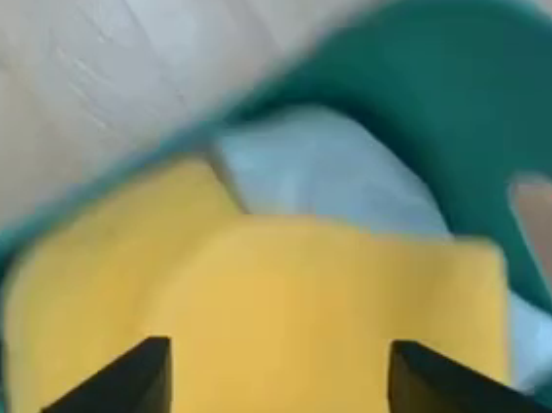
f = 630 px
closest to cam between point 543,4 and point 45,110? point 45,110
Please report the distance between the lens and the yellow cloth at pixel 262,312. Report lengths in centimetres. 16.0
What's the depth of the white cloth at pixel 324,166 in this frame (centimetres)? 18.1
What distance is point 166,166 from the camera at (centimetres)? 16.2
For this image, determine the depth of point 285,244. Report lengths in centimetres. 16.3
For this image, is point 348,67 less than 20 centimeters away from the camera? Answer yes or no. Yes
